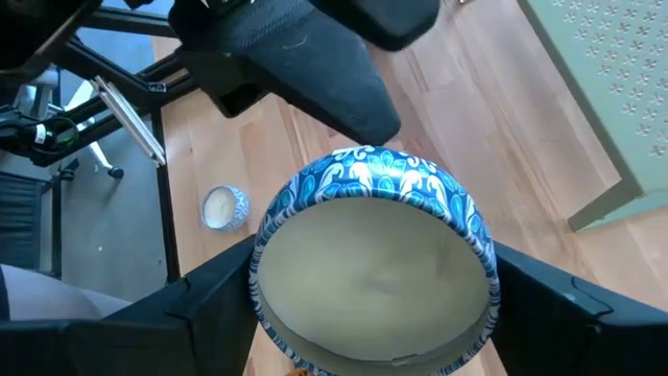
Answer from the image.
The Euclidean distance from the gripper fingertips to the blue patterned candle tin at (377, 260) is 0.015 m.
